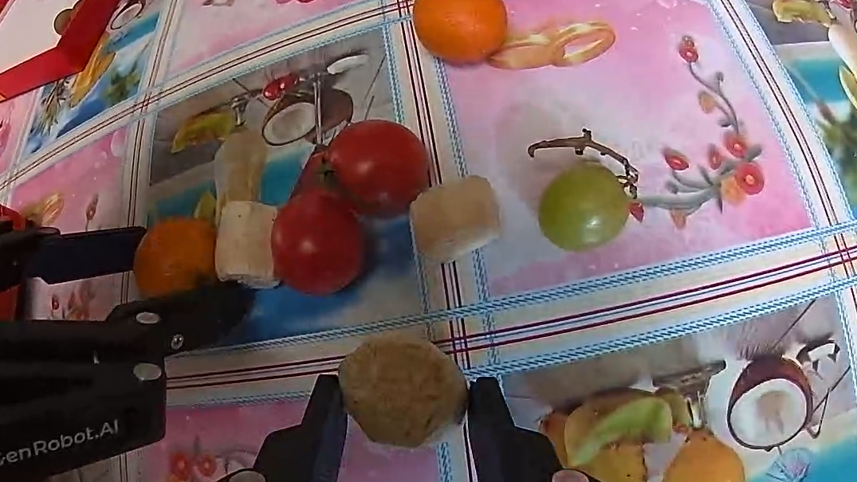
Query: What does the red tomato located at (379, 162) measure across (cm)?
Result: 2.9 cm
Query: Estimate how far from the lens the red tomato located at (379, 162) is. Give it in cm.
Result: 14.6 cm
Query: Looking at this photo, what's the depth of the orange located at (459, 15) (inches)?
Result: 6.3 in
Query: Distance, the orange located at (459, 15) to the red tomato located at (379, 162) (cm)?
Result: 6.6 cm
